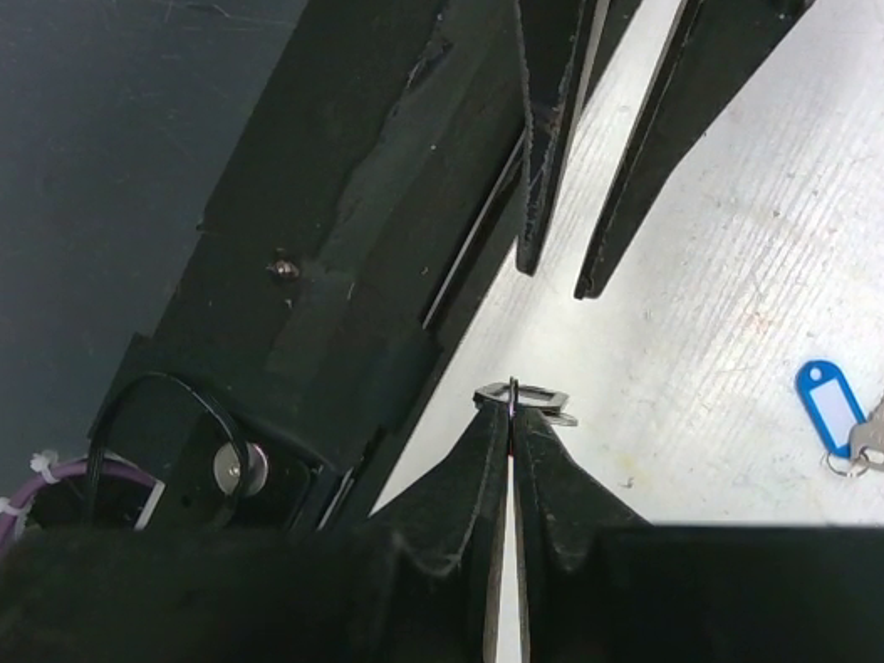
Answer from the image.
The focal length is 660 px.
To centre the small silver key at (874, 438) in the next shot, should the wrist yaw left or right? Right
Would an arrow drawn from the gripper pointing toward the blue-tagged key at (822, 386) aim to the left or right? Right
